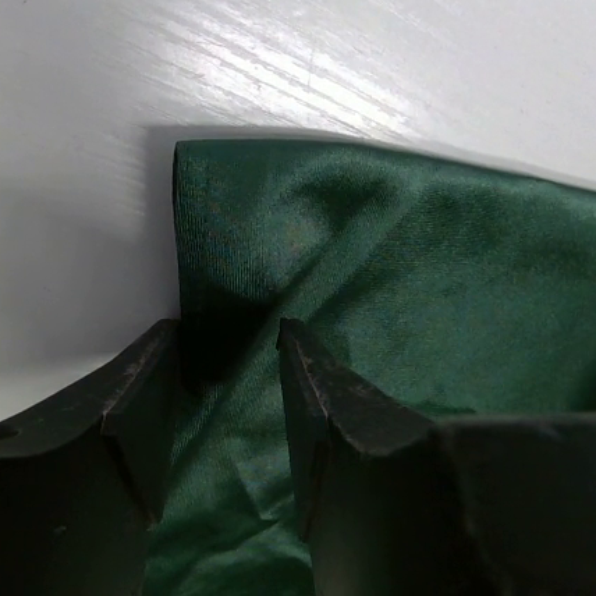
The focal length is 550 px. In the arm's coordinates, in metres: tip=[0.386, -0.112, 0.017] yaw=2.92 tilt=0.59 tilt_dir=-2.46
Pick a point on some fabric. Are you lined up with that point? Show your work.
Fabric: pixel (476, 290)
Going straight down, the gripper lands at: (226, 325)
Gap right in the image: about 0.091 m
Gap up in the image: about -0.008 m, after correcting for the viewing angle (in raw pixels, the point is above the landing spot)
Image right, in the arm's axes = (cos(yaw), sin(yaw)) = (cos(2.92), sin(2.92)) = (-0.976, 0.220)
Image up, in the arm's axes = (-sin(yaw), cos(yaw)) = (-0.220, -0.976)
Move = gap right * image right + gap up * image up = 0.091 * (-0.976, 0.220) + (-0.008) * (-0.220, -0.976) = (-0.087, 0.028) m
New position = tip + move = (0.386, -0.112) + (-0.087, 0.028) = (0.299, -0.084) m
Distance to move = sqrt((-0.087)^2 + 0.028^2) = 0.091 m
Lined up (within 0.02 m)? 0.091 >= 0.02, so no
